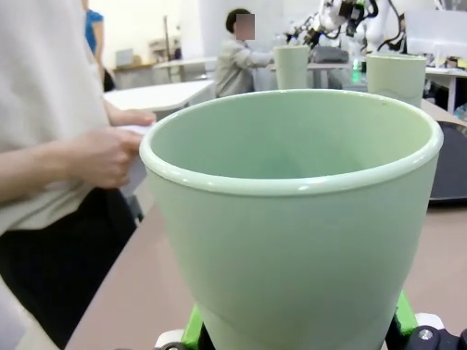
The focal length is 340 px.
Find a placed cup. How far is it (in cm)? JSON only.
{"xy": [291, 57], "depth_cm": 76.8}
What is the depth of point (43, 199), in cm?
40.2
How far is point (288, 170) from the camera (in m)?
0.129
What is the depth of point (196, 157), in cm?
10.8
